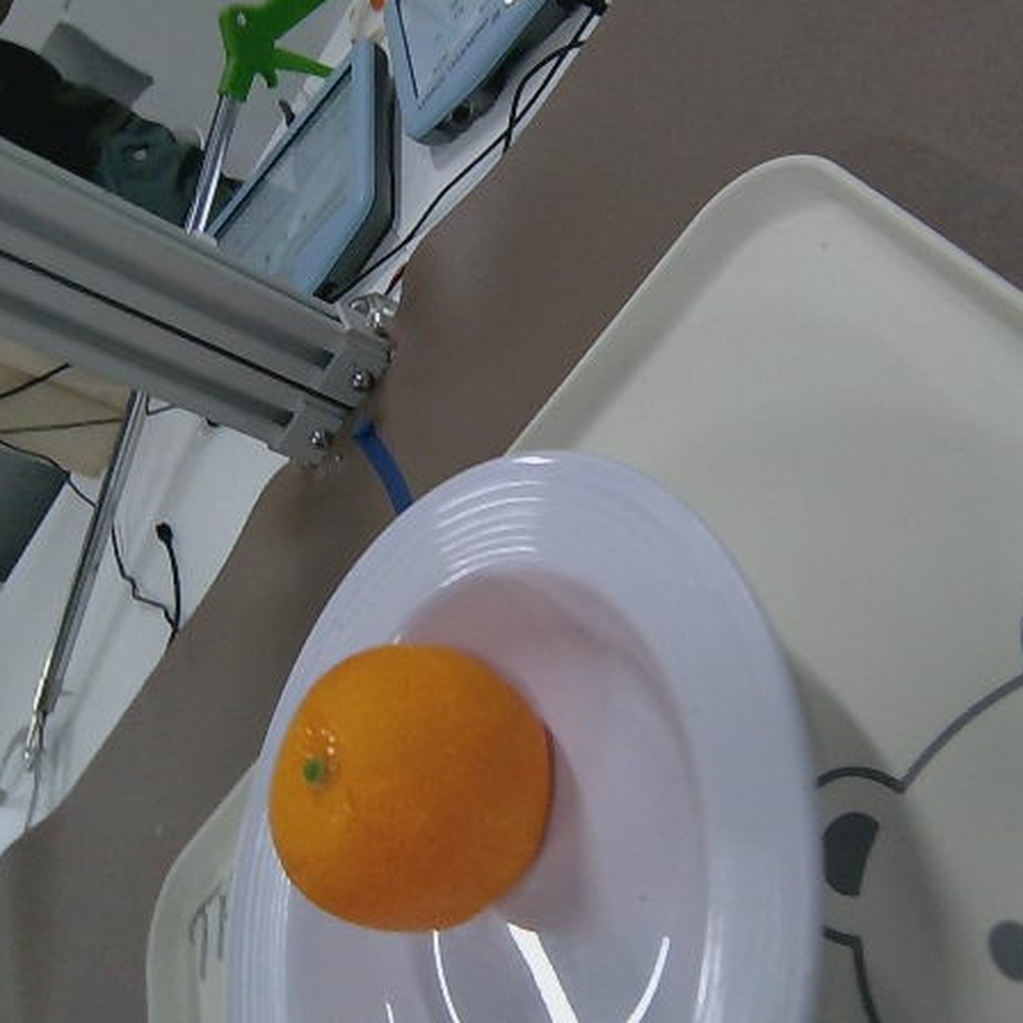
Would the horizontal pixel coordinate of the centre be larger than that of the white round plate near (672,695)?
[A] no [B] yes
A
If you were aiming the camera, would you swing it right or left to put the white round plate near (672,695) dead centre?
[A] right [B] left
A
